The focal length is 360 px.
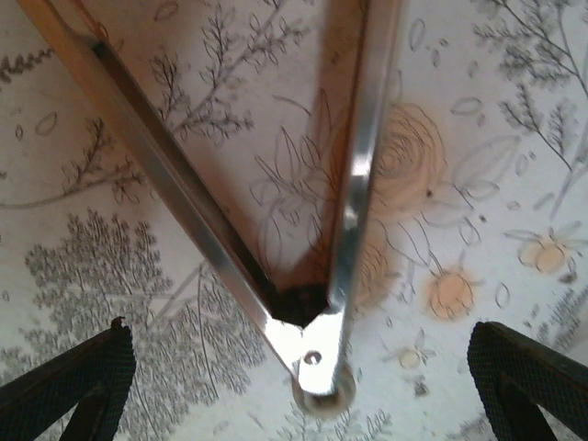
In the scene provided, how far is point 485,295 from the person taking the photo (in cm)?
13.2

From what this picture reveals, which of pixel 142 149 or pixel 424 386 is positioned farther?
pixel 424 386

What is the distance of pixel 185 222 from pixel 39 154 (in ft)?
0.18

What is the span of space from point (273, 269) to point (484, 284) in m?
0.08

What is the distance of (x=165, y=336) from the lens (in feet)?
0.43

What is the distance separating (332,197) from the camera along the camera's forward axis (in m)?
0.12

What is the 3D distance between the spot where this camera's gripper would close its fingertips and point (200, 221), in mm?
44

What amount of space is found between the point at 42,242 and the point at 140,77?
6.5 centimetres

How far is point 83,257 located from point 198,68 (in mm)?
74

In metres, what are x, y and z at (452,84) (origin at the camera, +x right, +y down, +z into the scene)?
(0.050, -0.044, 0.113)

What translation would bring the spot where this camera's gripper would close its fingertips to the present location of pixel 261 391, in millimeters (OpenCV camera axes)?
(-15, 33, 42)

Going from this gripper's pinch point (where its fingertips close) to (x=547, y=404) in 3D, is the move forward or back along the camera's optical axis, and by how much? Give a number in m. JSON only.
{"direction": "back", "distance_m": 0.027}

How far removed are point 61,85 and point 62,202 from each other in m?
0.04

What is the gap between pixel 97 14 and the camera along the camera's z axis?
0.340ft

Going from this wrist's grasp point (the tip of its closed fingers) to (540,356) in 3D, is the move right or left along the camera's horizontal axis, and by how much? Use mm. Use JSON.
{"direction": "right", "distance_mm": 49}

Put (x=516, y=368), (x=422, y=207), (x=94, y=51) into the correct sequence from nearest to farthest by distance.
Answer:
(x=516, y=368) < (x=94, y=51) < (x=422, y=207)

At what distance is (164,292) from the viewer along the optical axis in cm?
12.6

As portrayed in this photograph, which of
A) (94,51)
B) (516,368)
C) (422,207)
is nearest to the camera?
(516,368)

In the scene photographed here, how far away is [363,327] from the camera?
0.13 m

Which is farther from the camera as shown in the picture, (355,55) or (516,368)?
(355,55)

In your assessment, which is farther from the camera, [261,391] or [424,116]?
[261,391]

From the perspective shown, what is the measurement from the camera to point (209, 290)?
5.00 inches

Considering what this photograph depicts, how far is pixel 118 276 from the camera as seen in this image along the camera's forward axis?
0.12 m

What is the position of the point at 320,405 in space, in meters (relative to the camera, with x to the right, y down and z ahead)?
(0.010, 0.070, 0.137)

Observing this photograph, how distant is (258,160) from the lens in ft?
0.38

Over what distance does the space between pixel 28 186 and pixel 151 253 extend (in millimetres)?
44

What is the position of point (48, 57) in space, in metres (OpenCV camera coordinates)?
(-0.074, -0.050, 0.106)
